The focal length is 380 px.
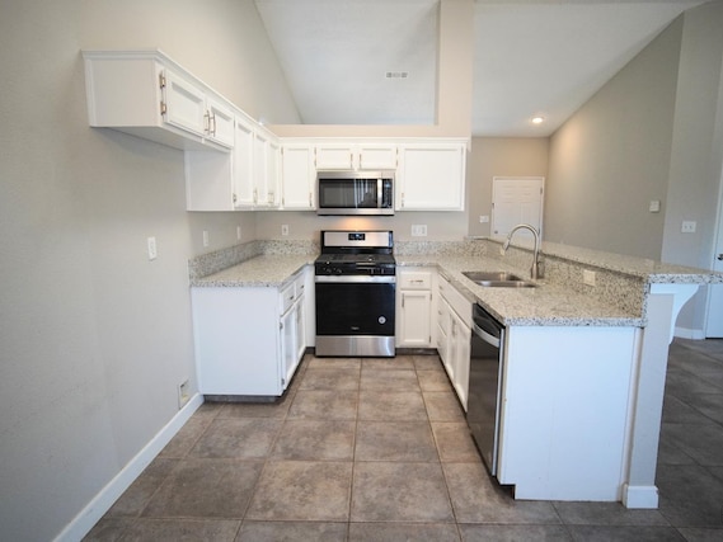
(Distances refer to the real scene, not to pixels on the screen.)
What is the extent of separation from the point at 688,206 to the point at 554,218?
2929mm

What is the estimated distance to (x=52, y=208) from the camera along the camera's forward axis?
1406mm

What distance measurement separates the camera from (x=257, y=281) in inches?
99.0

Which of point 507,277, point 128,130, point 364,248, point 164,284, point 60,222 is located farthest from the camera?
point 364,248

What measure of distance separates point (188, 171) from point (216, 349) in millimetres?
1183

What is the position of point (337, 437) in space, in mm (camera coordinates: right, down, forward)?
(-142, 992, 2248)

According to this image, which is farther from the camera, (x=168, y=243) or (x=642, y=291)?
(x=168, y=243)

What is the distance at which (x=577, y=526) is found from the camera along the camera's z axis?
5.23ft

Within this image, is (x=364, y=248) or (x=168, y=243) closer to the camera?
(x=168, y=243)

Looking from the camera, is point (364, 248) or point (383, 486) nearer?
point (383, 486)

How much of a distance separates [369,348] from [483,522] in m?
1.92

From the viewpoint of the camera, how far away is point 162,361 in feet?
7.07

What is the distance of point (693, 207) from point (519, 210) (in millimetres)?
3372

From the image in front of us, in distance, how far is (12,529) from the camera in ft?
4.08

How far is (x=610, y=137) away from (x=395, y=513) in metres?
5.48

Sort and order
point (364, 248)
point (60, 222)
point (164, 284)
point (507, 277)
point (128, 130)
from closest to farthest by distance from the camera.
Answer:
point (60, 222)
point (128, 130)
point (164, 284)
point (507, 277)
point (364, 248)

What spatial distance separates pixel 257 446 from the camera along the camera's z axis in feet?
7.12

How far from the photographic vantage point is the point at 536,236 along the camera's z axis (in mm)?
2435

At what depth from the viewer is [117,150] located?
175cm

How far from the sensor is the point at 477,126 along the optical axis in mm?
6608

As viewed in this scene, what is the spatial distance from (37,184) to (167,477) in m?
1.47

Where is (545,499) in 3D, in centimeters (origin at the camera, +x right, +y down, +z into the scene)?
(86, 106, 174)

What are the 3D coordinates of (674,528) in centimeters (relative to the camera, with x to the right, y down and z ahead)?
(132, 109, 157)
